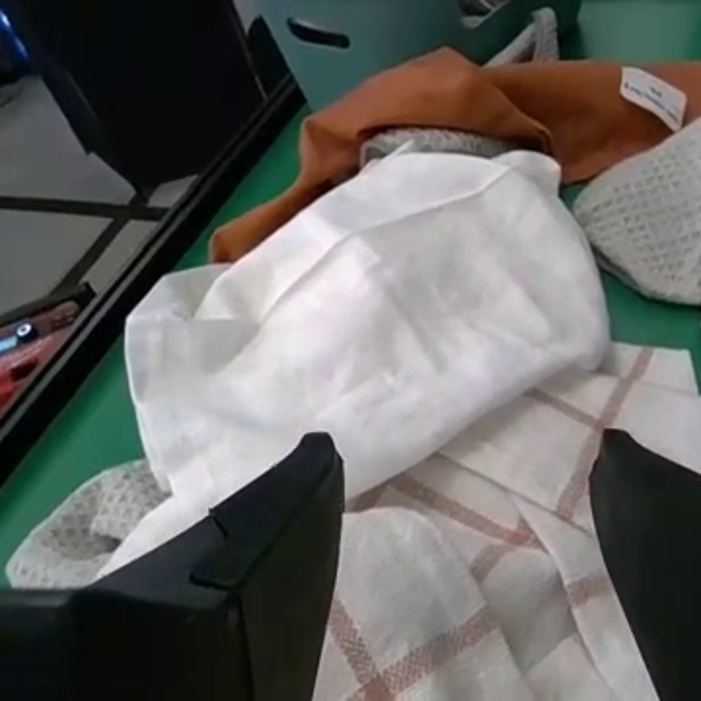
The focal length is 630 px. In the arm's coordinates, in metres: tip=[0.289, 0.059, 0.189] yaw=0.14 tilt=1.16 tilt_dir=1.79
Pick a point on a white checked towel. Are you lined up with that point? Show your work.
White checked towel: pixel (509, 565)
Spot straight below the gripper: (509, 667)
Gap right in the picture ≈ 0.003 m
Gap up in the picture ≈ 0.036 m
Picture right, in the arm's axes = (cos(yaw), sin(yaw)) = (cos(0.14), sin(0.14)) = (0.990, 0.140)
Picture up, in the arm's axes = (-sin(yaw), cos(yaw)) = (-0.140, 0.990)
Move = gap right × picture right + gap up × picture up = 0.003 × (0.990, 0.140) + 0.036 × (-0.140, 0.990) = (-0.002, 0.036) m
Goal = tip + move = (0.289, 0.059) + (-0.002, 0.036) = (0.287, 0.095) m
Distance to move = √((-0.002)² + 0.036²) = 0.036 m
Lined up (within 0.02 m)? 0.036 ≥ 0.02, so no
